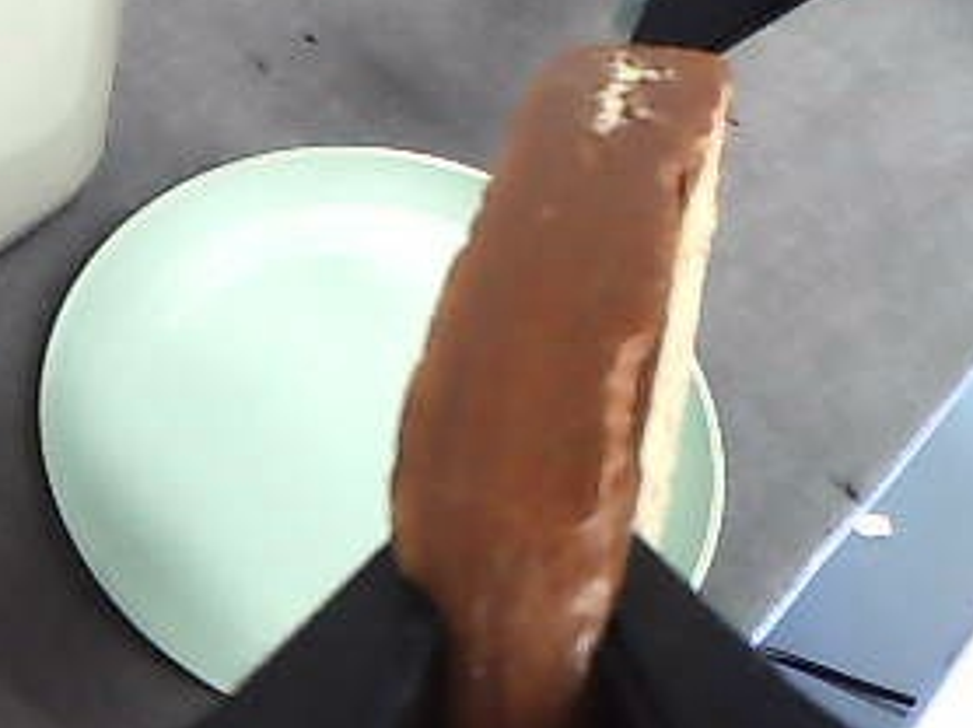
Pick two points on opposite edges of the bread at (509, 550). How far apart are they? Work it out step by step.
True size ≈ 1.6 cm
Opposite edges: (392, 533), (624, 568)
Apparent size = √((624 − 392)² + (568 − 533)²) = 235 px
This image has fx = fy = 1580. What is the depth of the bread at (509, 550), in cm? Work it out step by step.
Distance = focal length × true size / apparent size = 1580 × 1.6 / 235 = 10.8 cm
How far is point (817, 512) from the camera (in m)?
0.510
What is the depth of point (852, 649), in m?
1.431
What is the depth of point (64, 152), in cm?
46.8
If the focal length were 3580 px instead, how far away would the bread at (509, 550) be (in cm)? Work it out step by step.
Distance = focal length × true size / apparent size = 3580 × 1.6 / 235 = 24.4 cm
